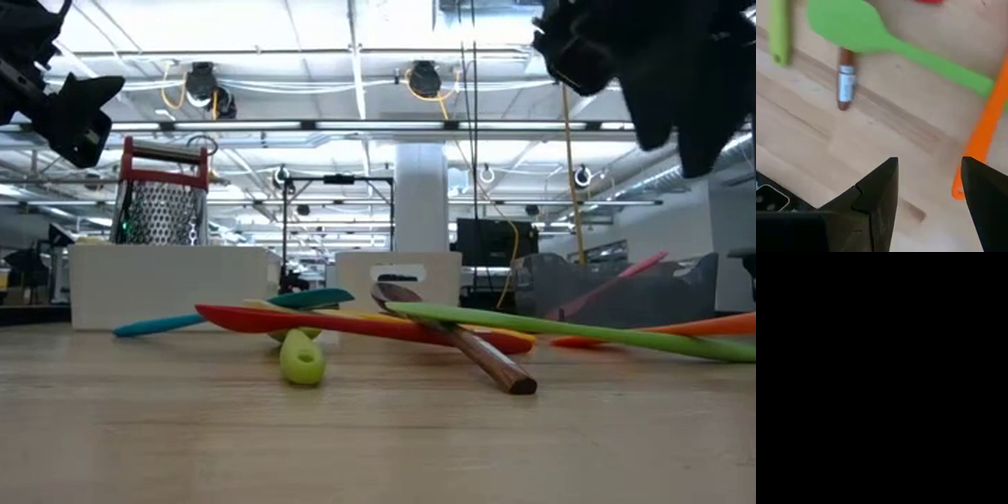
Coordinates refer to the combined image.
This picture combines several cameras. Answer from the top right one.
Aligning the fingers with the green spatula at (x=893, y=42), as seen in the wrist camera, takes a vertical move of 5.6 cm up.
The gap from the gripper tips to the orange spatula at (x=994, y=112) is around 8.3 cm.
The left-right offset of the green spatula at (x=893, y=42) with respect to the end effector is 2.1 cm left.
